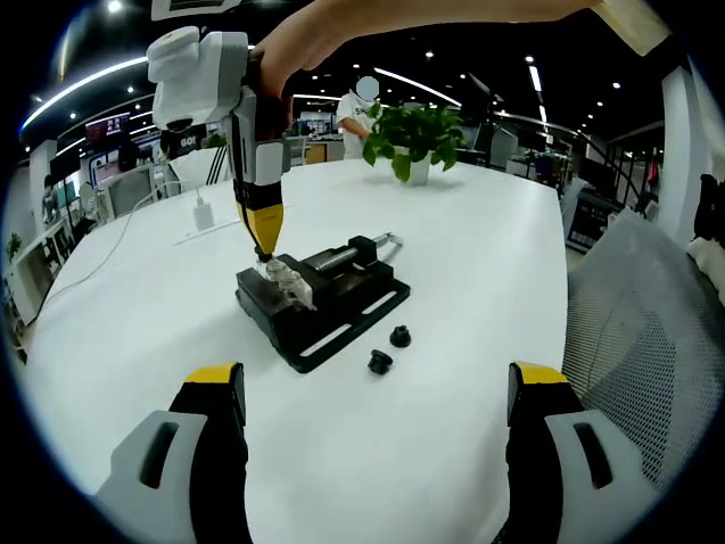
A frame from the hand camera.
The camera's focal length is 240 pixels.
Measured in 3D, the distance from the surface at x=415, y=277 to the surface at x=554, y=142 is 574.7 cm.
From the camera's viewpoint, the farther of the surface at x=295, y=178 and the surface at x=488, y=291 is the surface at x=295, y=178.
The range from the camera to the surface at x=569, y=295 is 27.4 cm.
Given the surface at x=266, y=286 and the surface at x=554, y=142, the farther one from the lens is the surface at x=554, y=142.
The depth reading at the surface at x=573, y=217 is 179.4 cm.
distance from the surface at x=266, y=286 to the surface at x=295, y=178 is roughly 77.4 cm
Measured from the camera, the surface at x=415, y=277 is 29.3 cm away.
